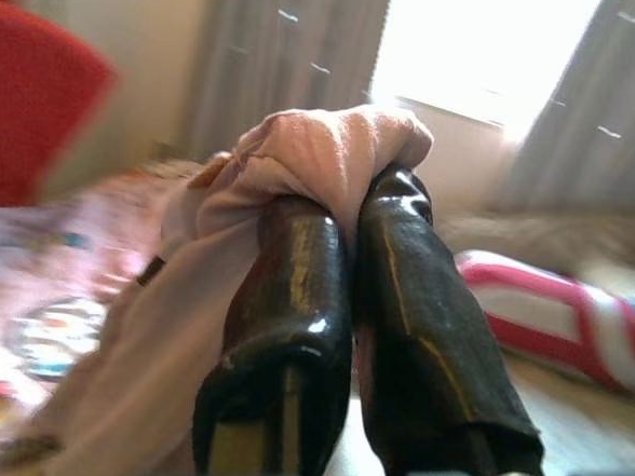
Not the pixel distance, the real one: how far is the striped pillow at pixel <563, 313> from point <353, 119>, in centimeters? About 101.5 cm.
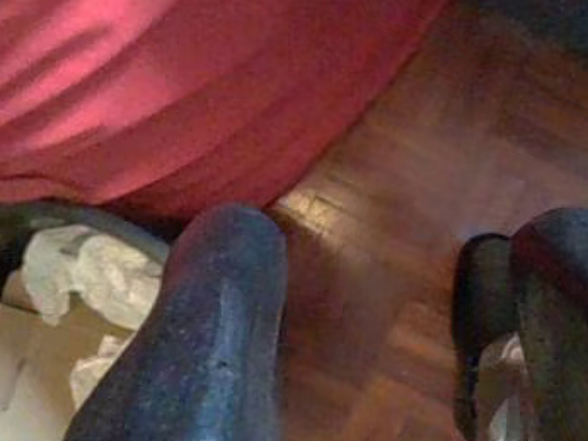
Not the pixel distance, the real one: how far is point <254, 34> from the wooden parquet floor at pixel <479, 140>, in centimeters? About 32.8 cm.
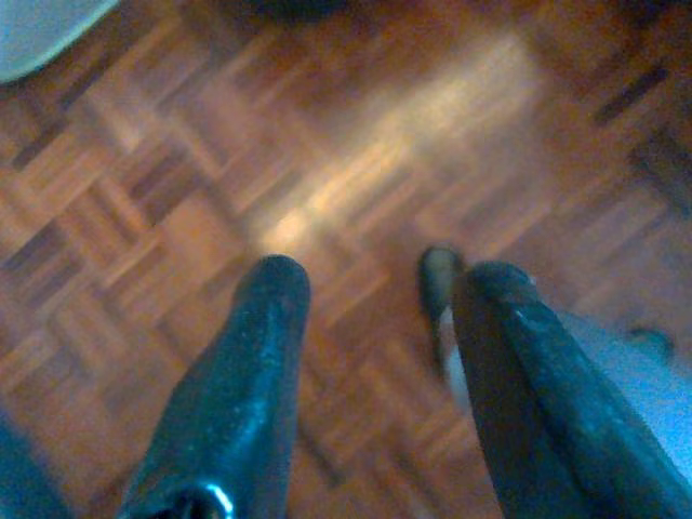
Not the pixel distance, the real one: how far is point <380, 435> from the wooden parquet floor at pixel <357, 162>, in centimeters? About 41.7 cm.
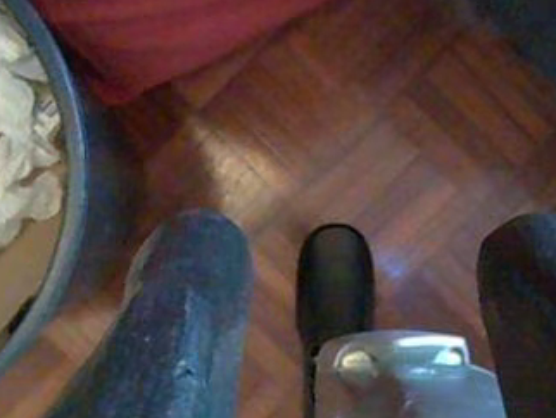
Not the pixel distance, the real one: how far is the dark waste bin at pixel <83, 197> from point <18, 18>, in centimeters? About 9.8 cm.
